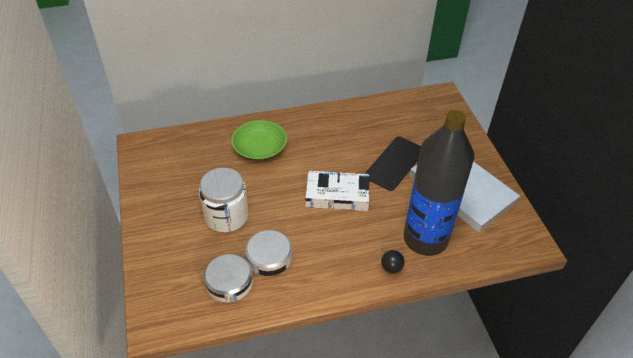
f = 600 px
nearer to lens (the bowl seen at (259, 139) / the bottle seen at (439, 186)) ... the bottle
nearer to lens (the phone seen at (394, 163) / the spot at pixel (533, 199)) ... the phone seen at (394, 163)
nearer to lens (the box seen at (337, 191) / the spot at pixel (402, 65)) ... the box seen at (337, 191)
nearer to lens (the spot at pixel (167, 227) / the spot at pixel (593, 317)) ... the spot at pixel (167, 227)
the phone seen at (394, 163) ↔ the spot at pixel (593, 317) distance ... 57 centimetres
the spot at pixel (395, 269) distance from viewpoint ... 107 centimetres
